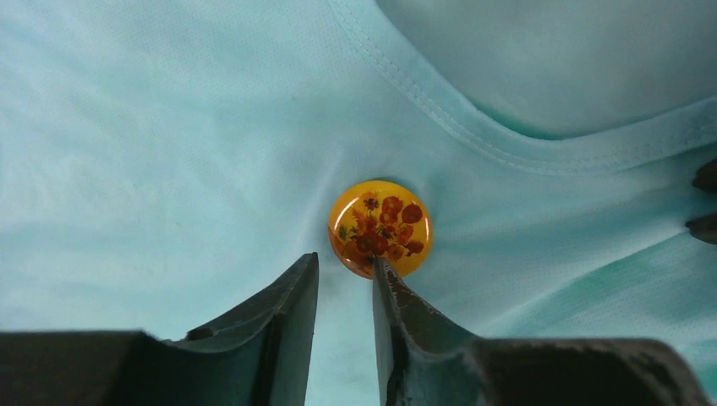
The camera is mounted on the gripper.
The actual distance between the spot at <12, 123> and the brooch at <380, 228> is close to 19.4 centimeters.
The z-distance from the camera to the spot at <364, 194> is 15.0 centimeters.
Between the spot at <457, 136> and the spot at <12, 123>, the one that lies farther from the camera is the spot at <12, 123>.
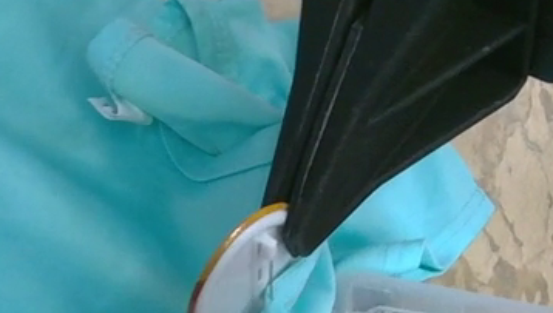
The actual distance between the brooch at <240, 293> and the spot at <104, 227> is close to 9.7 centimeters.
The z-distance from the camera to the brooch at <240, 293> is 16.6 centimeters.
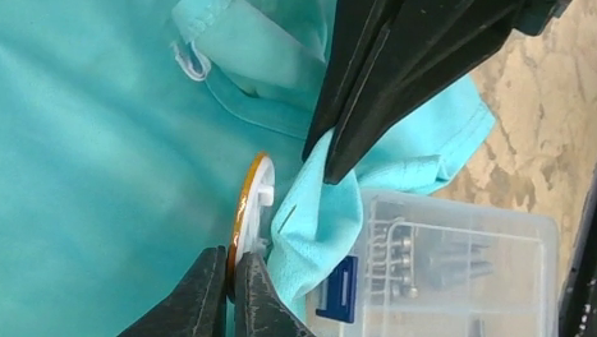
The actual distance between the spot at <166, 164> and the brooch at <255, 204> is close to 6.6 centimeters.
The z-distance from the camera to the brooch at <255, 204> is 15.2 centimeters.
